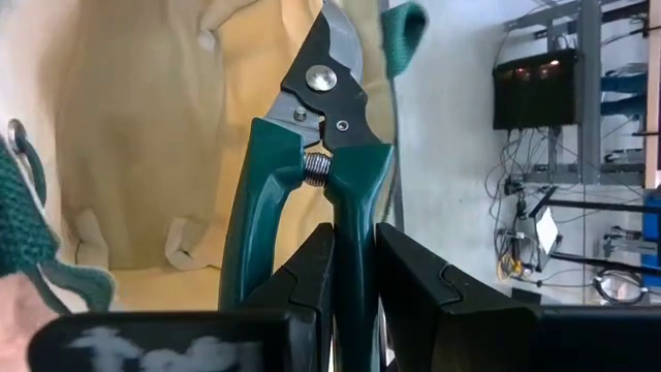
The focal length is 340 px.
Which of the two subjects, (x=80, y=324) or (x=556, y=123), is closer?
(x=80, y=324)

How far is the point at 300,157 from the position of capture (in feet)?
0.354

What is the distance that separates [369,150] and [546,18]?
9.624ft

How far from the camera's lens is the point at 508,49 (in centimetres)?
248.0

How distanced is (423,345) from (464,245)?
7.691ft

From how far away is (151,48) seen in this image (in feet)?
0.703

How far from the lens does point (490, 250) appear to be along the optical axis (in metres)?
2.437

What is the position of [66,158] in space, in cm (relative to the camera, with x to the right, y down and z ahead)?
(-15.5, -1.5, 19.6)

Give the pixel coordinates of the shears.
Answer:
(353, 208)

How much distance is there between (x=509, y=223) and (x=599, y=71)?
117.0 centimetres

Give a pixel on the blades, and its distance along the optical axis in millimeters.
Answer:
(328, 52), 129 millimeters

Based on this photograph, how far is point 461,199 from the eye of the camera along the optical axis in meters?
2.156

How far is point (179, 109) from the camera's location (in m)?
0.226

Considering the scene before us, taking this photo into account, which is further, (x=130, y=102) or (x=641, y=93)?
(x=641, y=93)

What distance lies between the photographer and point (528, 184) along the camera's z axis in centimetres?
252.9

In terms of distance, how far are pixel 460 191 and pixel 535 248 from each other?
3.369ft

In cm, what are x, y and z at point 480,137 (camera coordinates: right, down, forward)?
(102.5, -31.3, 228.0)

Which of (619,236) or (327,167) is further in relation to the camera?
(619,236)

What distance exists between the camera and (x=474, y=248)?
7.550ft
